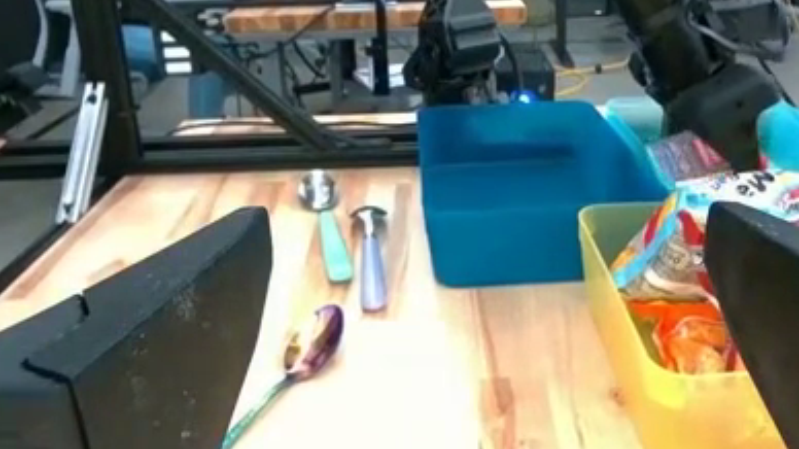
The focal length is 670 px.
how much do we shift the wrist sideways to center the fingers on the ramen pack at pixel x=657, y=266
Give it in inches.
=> 5 inches right
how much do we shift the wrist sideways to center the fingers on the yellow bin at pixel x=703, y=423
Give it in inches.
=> 5 inches right
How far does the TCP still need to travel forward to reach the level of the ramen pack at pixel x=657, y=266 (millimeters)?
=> 252 millimeters
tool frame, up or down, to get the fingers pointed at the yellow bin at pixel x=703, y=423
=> down
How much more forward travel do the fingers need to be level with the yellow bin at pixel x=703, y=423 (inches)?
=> 6 inches
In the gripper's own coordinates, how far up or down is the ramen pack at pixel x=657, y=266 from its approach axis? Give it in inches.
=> 6 inches down
